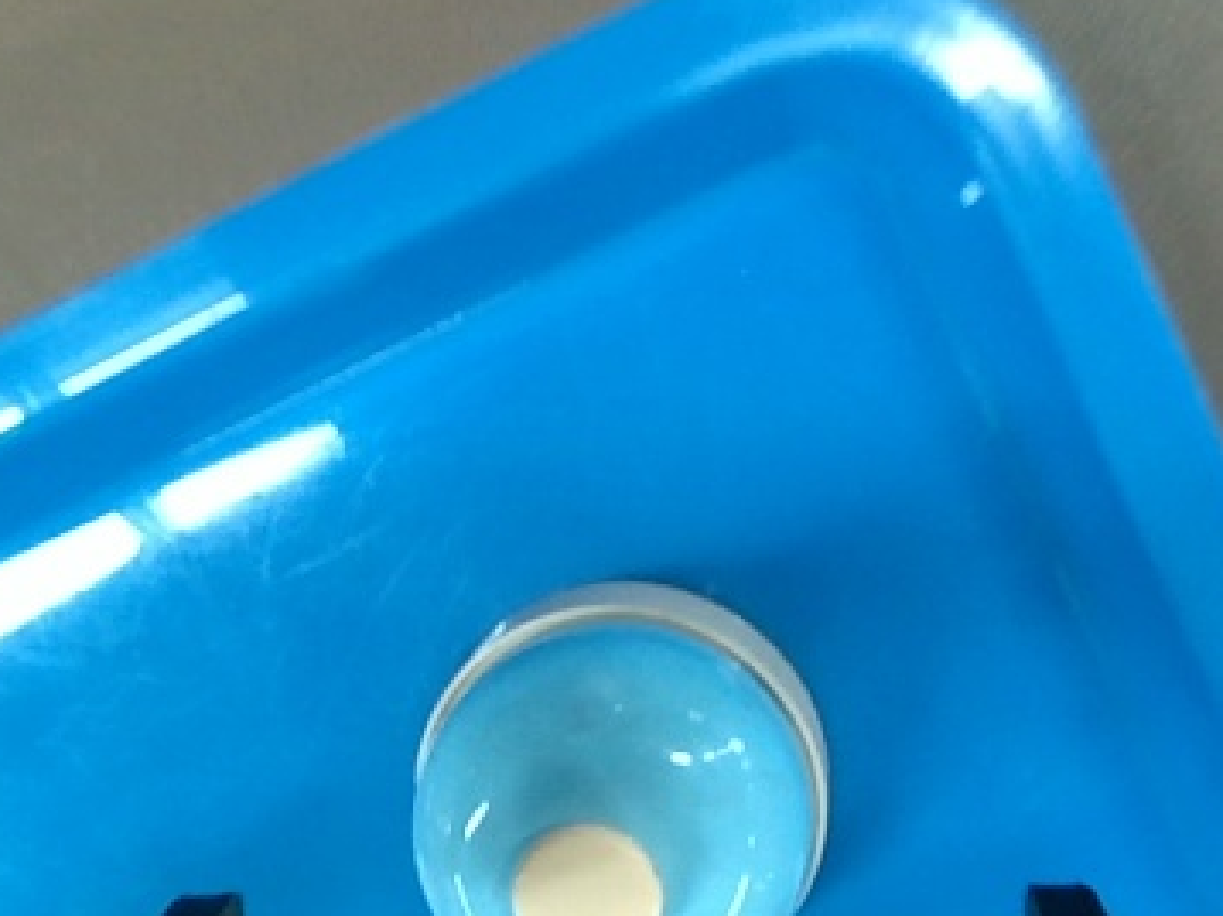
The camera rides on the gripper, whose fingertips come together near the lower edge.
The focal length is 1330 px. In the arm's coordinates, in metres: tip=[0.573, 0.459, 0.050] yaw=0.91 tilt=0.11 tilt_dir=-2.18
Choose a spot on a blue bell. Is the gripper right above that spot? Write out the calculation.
Blue bell: at (620, 842)
Spot straight below the gripper: (645, 878)
Error right in the picture ≈ -0.004 m
Error up in the picture ≈ 0.005 m
Picture right, in the arm's axes = (cos(yaw), sin(yaw)) = (cos(0.91), sin(0.91)) = (0.614, 0.790)
Picture up, in the arm's axes = (-sin(yaw), cos(yaw)) = (-0.790, 0.614)
Move = error right × picture right + error up × picture up = -0.004 × (0.614, 0.790) + 0.005 × (-0.790, 0.614) = (-0.006, 0.000) m
New position = tip + move = (0.573, 0.459) + (-0.006, 0.000) = (0.567, 0.459) m
Length of the move = √((-0.006)² + 0.000²) = 0.006 m
Lined up (within 0.02 m)? 0.006 < 0.02, so yes
